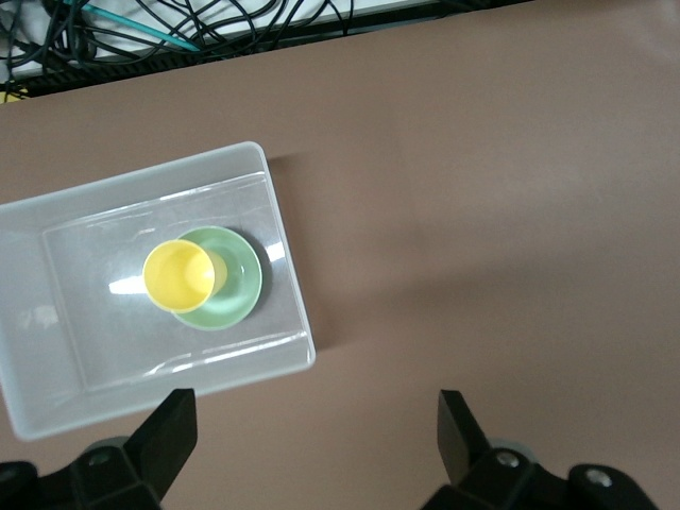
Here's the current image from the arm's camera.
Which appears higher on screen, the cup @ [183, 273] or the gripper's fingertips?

The cup @ [183, 273]

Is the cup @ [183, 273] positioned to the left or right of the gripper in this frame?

Left

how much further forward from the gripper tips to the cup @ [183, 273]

12.6 inches

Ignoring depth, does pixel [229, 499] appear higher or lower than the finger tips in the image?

Lower

